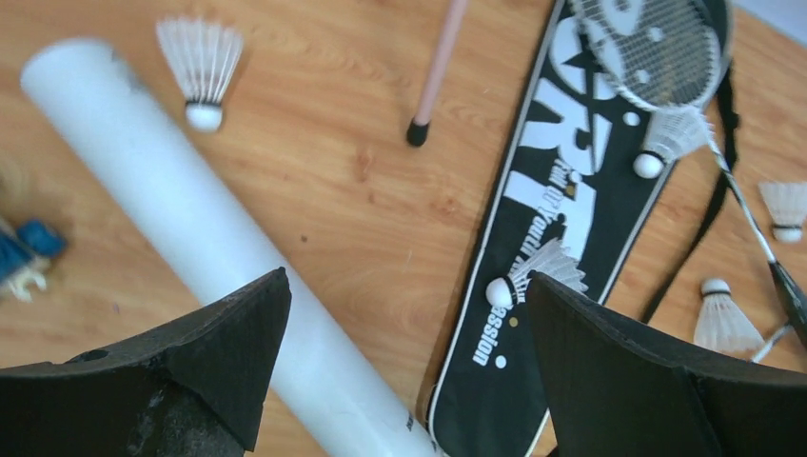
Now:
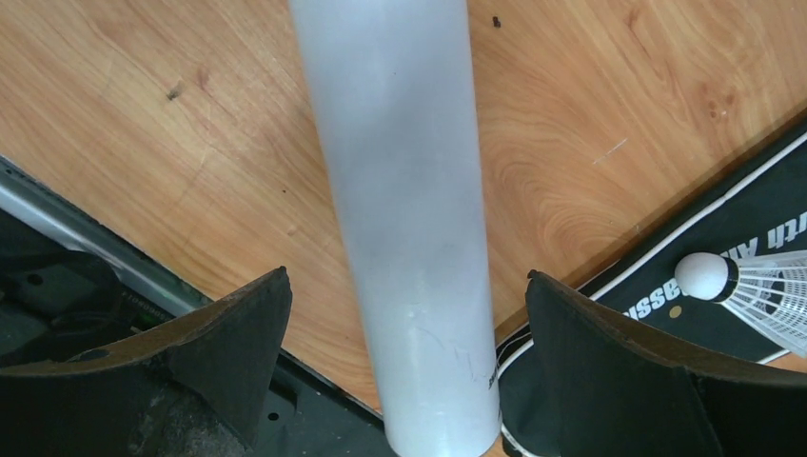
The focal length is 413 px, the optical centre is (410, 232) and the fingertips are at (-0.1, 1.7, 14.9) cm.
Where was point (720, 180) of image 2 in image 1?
[478, 236]
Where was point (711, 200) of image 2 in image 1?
[479, 247]
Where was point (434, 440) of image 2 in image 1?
out of view
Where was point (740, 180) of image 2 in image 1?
[485, 228]
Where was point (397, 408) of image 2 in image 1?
out of view
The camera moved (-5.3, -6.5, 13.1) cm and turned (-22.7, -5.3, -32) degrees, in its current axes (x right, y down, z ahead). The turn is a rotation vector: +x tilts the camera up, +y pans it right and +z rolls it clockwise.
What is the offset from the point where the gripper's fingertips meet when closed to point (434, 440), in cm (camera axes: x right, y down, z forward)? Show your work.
Match in image 1: out of view, so can't triangulate
Depth ≈ 19.6 cm
Right of the camera = (x − centre x) × depth ÷ focal length = (434 − 410) × 19.6 ÷ 413 = 1.1 cm
Down from the camera = (y − centre y) × depth ÷ focal length = (440 − 232) × 19.6 ÷ 413 = 9.9 cm
Offset = (right, down, depth) − fingertips = (1.1, 9.9, 19.6) − (-0.1, 1.7, 14.9) = (1.2, 8.2, 4.7) cm
Between the fingers? no
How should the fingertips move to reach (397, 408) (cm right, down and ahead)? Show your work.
Match in image 1: out of view, so can't triangulate
Depth ≈ 19.6 cm
Right of the camera = (x − centre x) × depth ÷ focal length = (397 − 410) × 19.6 ÷ 413 = -0.6 cm
Down from the camera = (y − centre y) × depth ÷ focal length = (408 − 232) × 19.6 ÷ 413 = 8.4 cm
Offset = (right, down, depth) − fingertips = (-0.6, 8.4, 19.6) − (-0.1, 1.7, 14.9) = (-0.5, 6.7, 4.7) cm
Between the fingers? no
